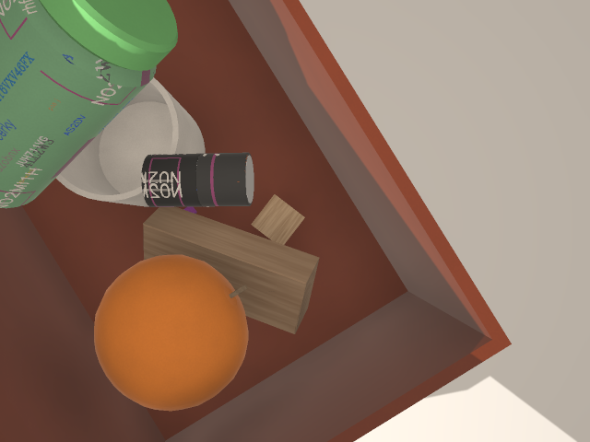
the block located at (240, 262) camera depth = 33.1 centimeters
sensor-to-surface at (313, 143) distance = 39.1 centimeters
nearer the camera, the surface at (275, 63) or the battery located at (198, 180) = The battery located at (198, 180)
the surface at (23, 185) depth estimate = 25.7 centimeters
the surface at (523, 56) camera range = 39.5 centimeters
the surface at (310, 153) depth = 39.1 centimeters
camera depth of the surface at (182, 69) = 39.2 centimeters
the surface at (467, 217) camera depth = 39.4 centimeters
